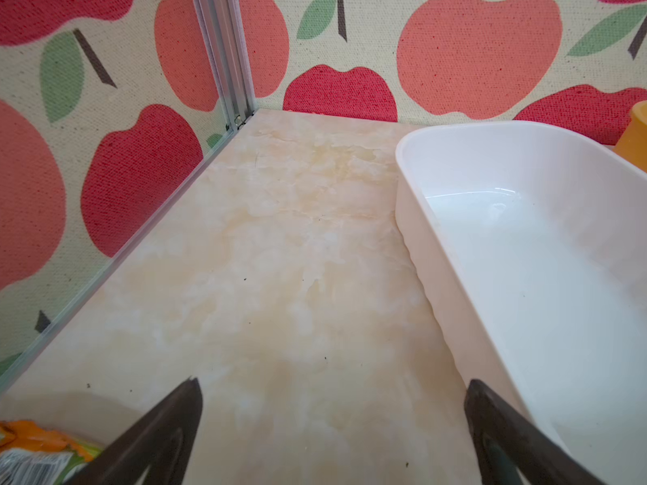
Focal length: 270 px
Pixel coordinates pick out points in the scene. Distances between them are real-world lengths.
The direct distance between the spot at pixel (527, 311) and the spot at pixel (106, 326) works out to 11 inches.
The spot at pixel (504, 251) sits 9 inches from the camera.
The camera is separated from the spot at pixel (223, 325) by 7 inches.
The estimated depth of the spot at pixel (262, 311) from the camera is 8 inches.
The distance from the camera to the spot at pixel (527, 311) is 7 inches.
The picture puts the spot at pixel (106, 326) at a depth of 8 inches.
